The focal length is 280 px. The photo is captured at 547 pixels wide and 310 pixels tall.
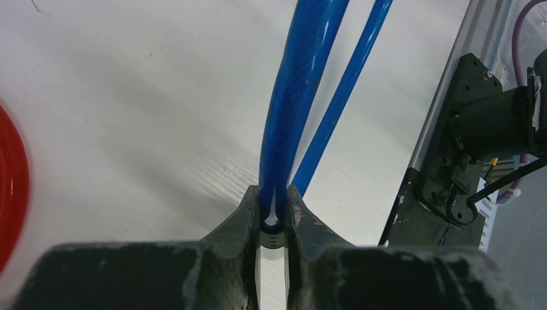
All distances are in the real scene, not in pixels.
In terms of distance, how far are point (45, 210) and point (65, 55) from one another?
0.094 m

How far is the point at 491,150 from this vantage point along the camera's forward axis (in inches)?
10.35

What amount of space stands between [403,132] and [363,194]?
0.082 metres

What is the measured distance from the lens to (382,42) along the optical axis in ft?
0.928

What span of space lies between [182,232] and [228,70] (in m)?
0.121

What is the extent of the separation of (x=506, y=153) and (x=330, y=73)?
0.181 m

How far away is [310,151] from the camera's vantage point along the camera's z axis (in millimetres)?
228

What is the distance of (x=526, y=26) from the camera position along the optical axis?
1.328ft

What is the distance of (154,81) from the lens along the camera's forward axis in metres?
0.190

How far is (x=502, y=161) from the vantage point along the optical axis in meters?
0.329

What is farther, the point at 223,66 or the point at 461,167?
the point at 461,167

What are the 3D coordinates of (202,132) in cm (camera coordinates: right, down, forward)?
(-5.4, -1.7, 19.7)

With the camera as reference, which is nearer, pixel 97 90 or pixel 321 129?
pixel 97 90

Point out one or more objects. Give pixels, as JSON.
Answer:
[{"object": "blue cable", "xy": [297, 97]}]

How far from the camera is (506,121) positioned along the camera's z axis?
0.797ft

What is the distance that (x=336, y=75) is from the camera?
253 millimetres

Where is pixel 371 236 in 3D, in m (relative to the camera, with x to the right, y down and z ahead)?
(0.081, 0.070, 0.241)

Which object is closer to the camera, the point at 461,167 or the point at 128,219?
the point at 128,219
